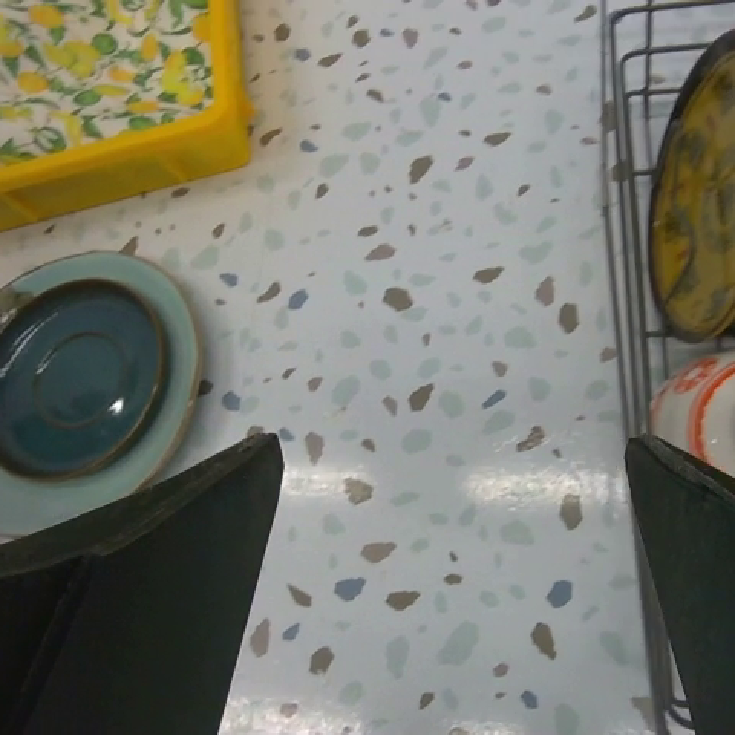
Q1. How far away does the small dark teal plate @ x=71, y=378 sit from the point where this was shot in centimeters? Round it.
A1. 41

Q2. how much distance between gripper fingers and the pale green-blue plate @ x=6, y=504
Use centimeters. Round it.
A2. 37

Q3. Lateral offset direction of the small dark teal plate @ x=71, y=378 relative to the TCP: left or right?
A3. left

